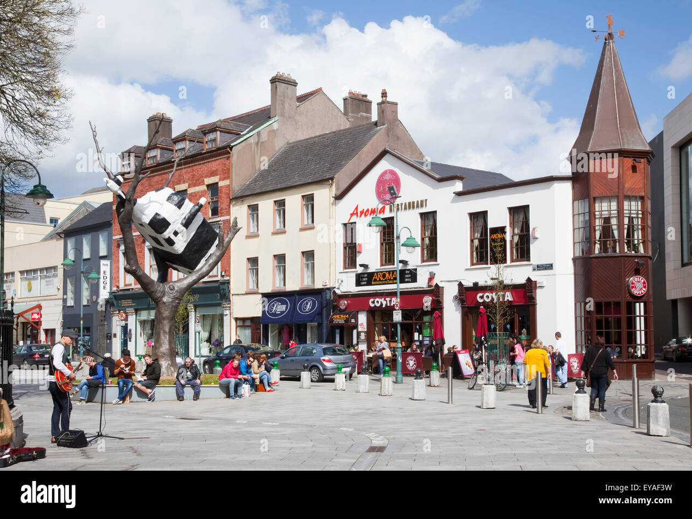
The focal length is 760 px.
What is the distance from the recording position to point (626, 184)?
28934 millimetres

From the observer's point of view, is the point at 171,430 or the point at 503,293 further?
the point at 503,293

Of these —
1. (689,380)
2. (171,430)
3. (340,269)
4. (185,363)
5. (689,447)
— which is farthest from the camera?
(340,269)

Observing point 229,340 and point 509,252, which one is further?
point 229,340

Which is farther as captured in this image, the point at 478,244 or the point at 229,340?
the point at 229,340

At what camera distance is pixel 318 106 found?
46875 millimetres

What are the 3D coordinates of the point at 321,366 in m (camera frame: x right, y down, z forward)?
(-0.95, 4.15, 29.55)

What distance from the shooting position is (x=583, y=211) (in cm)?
2920

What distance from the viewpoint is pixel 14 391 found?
87.4ft

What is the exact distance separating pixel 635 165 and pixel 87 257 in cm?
3953

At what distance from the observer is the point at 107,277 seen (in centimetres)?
5119

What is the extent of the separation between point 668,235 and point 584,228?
27.2 m

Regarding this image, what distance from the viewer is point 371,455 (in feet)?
38.6

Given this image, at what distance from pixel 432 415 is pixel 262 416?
13.2 ft

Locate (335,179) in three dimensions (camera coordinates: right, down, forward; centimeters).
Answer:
(-51, -396, 3772)

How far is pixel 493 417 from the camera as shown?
1733 centimetres

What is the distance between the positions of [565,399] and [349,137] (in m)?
22.3

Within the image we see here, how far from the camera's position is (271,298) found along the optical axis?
40.7 metres

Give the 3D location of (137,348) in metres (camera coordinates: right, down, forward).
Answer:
(-13.64, 5.81, 49.91)

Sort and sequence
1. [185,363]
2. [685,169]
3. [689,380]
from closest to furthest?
[185,363] < [689,380] < [685,169]

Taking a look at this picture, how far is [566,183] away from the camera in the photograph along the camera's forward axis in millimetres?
29606

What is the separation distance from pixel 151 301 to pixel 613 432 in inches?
1491

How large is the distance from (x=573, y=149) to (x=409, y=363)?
1112 cm
